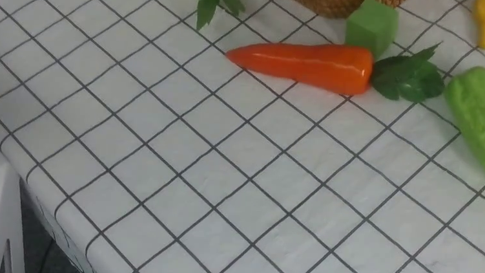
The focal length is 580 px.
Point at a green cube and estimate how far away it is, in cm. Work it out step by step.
Position in the image: (372, 21)
Edges: (350, 16), (394, 39)
Size in pixels = sqrt((394 - 350)^2 + (39 - 16)^2) = 50 px
Actual size: about 4.7 cm
Depth = focal length * actual size / size in pixels = 580 * 4.7 / 50 = 54.5 cm
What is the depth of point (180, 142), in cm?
52.4
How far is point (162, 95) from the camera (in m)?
0.55
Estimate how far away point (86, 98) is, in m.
0.56
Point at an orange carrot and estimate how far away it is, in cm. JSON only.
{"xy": [330, 66], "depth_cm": 51.4}
